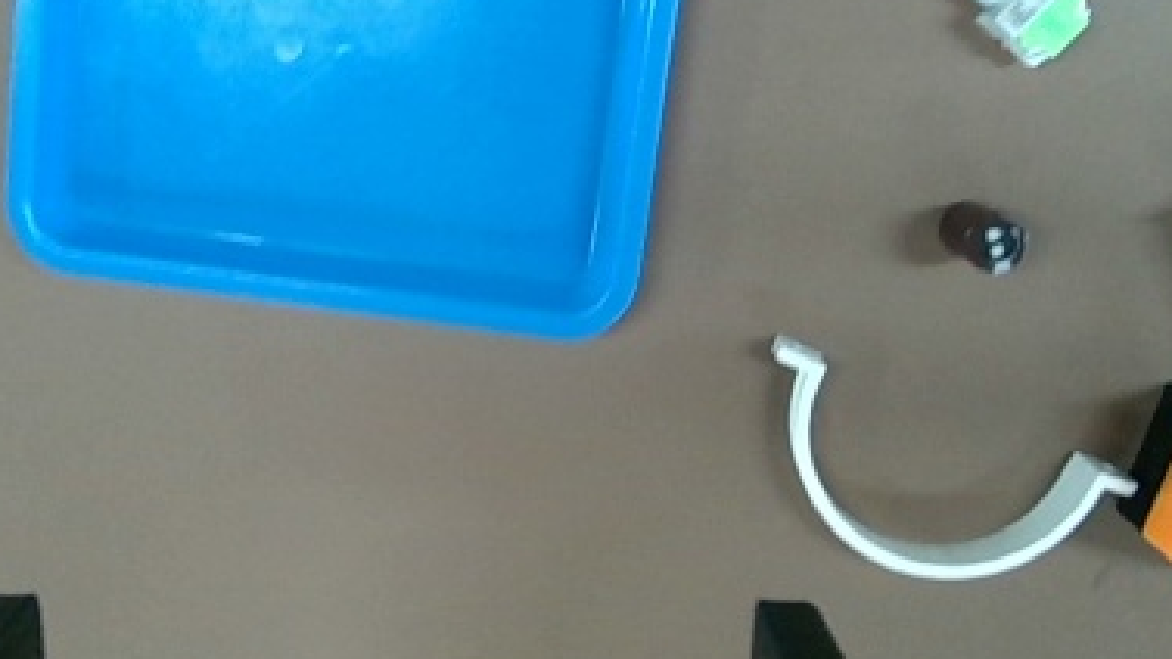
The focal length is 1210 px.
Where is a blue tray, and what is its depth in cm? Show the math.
Location: (343, 29)
Edge pixels: (17, 5), (665, 81)
Apparent size = sqrt((665 - 17)**2 + (81 - 5)**2) = 652 px
Real size ~ 33.1 cm
Depth = focal length * real size / apparent size = 1210 * 33.1 / 652 = 61.4 cm
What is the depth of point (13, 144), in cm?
62.8
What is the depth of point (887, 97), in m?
0.615
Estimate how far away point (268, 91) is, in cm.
63.6
